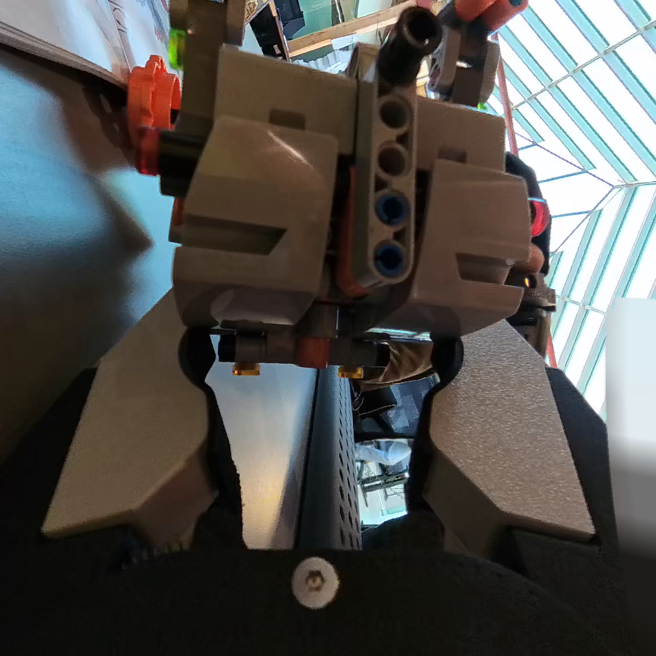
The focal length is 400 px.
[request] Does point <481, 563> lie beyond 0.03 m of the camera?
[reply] Yes.
